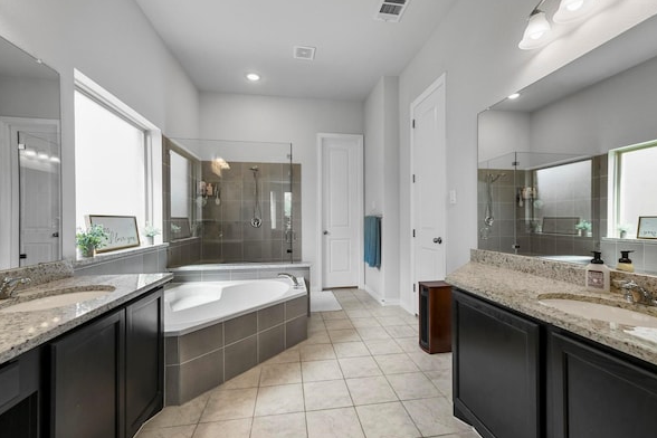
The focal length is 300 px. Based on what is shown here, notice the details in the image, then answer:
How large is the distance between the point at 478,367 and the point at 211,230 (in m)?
3.29

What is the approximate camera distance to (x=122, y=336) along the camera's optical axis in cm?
128

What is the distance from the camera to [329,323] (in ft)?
10.1

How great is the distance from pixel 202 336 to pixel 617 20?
262 centimetres

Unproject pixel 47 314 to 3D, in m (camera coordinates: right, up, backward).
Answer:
(-0.95, -0.33, -1.03)

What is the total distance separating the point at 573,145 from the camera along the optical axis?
1.49 metres

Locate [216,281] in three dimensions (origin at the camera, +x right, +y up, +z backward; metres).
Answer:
(-1.22, -0.68, -3.27)

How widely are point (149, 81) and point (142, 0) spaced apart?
1.98 ft

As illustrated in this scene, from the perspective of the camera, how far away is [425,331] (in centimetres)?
245

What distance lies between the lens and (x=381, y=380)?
2.00 metres

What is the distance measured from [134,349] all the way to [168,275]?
0.46 metres

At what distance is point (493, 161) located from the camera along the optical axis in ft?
6.65

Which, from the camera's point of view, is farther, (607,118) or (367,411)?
(367,411)

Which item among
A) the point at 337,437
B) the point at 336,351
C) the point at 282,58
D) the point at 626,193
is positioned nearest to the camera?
the point at 626,193

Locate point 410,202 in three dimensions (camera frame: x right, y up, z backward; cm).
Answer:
(93, 18, -337)

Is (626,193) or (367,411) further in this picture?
(367,411)

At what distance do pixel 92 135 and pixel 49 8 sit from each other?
87cm

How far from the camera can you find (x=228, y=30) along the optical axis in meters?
2.89

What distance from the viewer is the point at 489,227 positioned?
2.05 m

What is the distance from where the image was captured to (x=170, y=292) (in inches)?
116

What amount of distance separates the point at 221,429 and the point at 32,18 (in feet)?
7.48

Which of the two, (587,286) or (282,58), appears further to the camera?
(282,58)

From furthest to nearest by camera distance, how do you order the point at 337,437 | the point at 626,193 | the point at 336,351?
the point at 336,351 > the point at 337,437 > the point at 626,193
